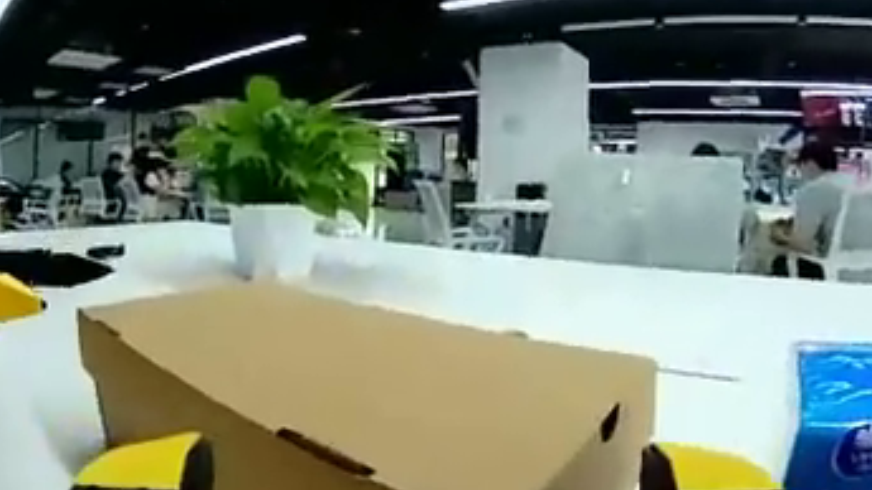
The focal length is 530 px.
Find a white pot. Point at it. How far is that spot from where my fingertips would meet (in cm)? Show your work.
Where the fingertips would meet: at (454, 425), depth ~ 12.8 cm
White pot: at (274, 236), depth ~ 84.5 cm
Forward = object depth - fingertip depth = 84.5 - 12.8 = 71.7 cm
Right of the fingertips ~ -23.2 cm
Down from the fingertips ~ -1.0 cm
Total distance = sqrt(forward**2 + right**2 + down**2) = sqrt(71.7**2 + (-23.2)**2 + (-1.0)**2) = 75.4 cm
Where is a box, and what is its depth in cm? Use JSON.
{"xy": [425, 478], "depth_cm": 13.4}
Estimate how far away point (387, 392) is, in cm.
19.6
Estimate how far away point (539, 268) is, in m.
1.018
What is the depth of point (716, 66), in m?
5.062
